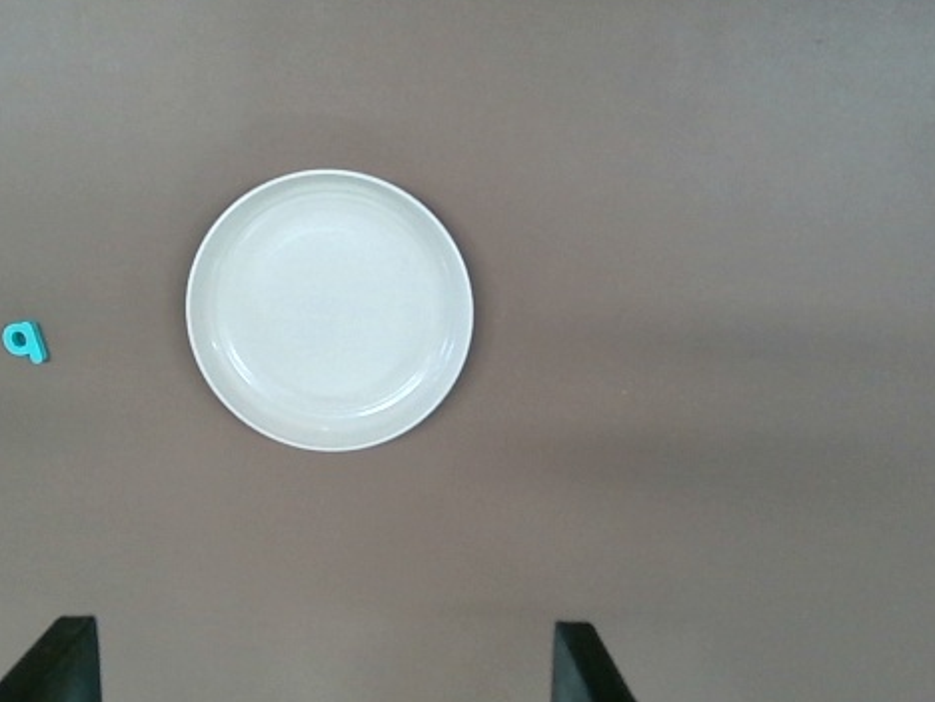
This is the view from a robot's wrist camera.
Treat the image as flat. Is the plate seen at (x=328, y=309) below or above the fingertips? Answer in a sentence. The plate seen at (x=328, y=309) appears above the fingertips in the image.
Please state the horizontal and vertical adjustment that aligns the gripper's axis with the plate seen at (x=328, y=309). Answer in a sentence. Move the gripper 25 millimeters to the left and 48 millimeters up.
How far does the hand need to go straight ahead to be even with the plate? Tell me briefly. Approx. 399 millimeters.
